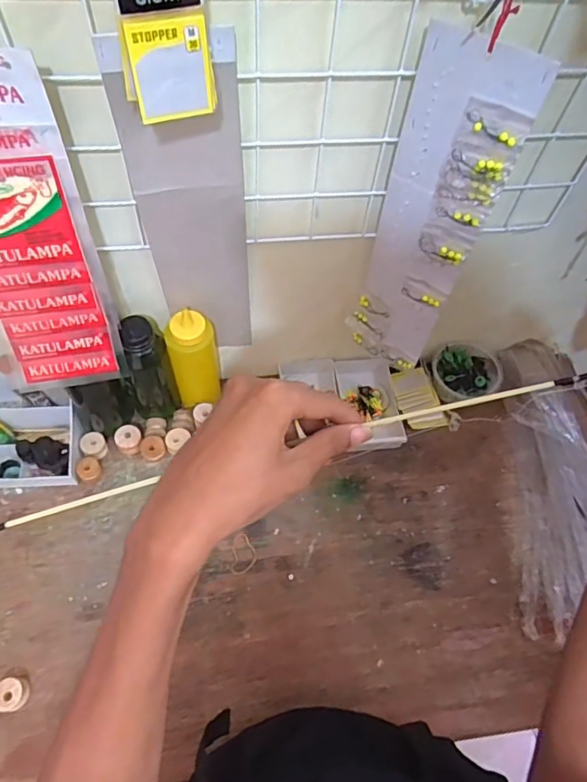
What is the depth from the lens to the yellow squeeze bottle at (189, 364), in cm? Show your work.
Opposite edges: (183, 308), (207, 403)
True size across the line of sight ~ 12.5 cm
Size in pixels = sqrt((207 - 183)**2 + (403 - 308)**2) = 98 px
Focal length ~ 530 px
Depth = focal length * true size / size in pixels = 530 * 12.5 / 98 = 67.6 cm
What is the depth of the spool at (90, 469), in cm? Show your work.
Opposite edges: (88, 456), (88, 483)
True size across the line of sight ~ 3.7 cm
Size in pixels = 483 - 456 = 27 px
Depth = focal length * true size / size in pixels = 530 * 3.7 / 27 = 72.6 cm
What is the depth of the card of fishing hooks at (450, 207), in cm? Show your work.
Opposite edges: (500, 43), (394, 363)
True size across the line of sight ~ 34.3 cm
Size in pixels = sqrt((500 - 394)**2 + (363 - 43)**2) = 337 px
Depth = focal length * true size / size in pixels = 530 * 34.3 / 337 = 53.9 cm
